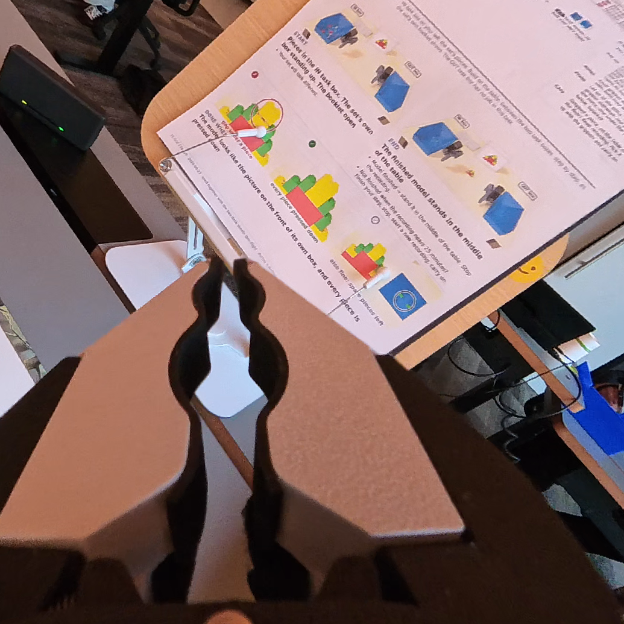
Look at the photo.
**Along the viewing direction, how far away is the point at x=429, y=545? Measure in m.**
0.067 m

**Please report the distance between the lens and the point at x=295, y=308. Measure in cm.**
11.1 cm

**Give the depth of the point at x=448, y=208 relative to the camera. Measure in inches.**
15.8 in

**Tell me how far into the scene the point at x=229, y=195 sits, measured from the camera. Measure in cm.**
42.2 cm

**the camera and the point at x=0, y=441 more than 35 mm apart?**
yes

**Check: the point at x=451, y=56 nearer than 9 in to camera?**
no

